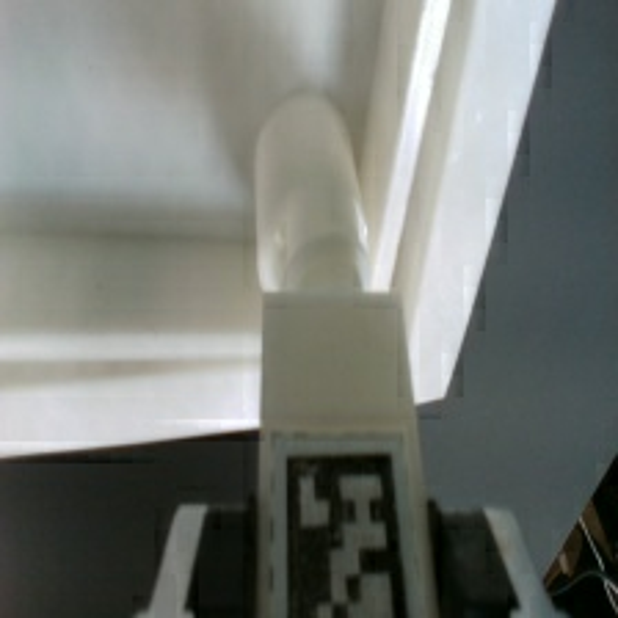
Question: in the picture how much farther away the spot at pixel x=594, y=186 is than the spot at pixel x=310, y=125
Answer in inches.
Answer: ~1.7 inches

Question: Where along the depth axis is the spot at pixel x=360, y=40, counting from the camera? Answer in inches.
Answer: ~5.1 inches

Question: Looking at this photo, what's the depth of the spot at pixel x=56, y=155? Answer in inches.
Answer: ~5.2 inches

Question: distance from camera to the spot at pixel x=343, y=73? Answer in inches.
Answer: ~5.2 inches

Question: I need to know if the spot at pixel x=31, y=304 is closer than 4 inches to the camera.
Answer: Nope

